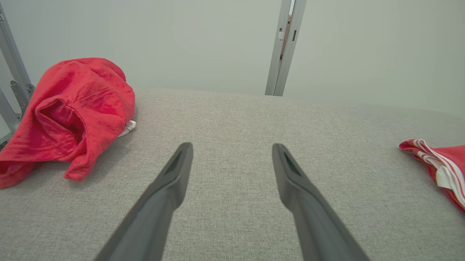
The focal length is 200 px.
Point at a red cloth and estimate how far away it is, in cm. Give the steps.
Pixel: (79, 111)
Edge pixels: (27, 108), (97, 157)
Size in the image = √((97 − 27)² + (157 − 108)²) = 85 px
Real size ≈ 9.6 cm
Depth = focal length × real size ÷ size in the image = 200 × 9.6 ÷ 85 = 22.6 cm
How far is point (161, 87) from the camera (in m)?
0.80
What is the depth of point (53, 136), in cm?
22.4
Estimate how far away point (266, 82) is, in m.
0.79
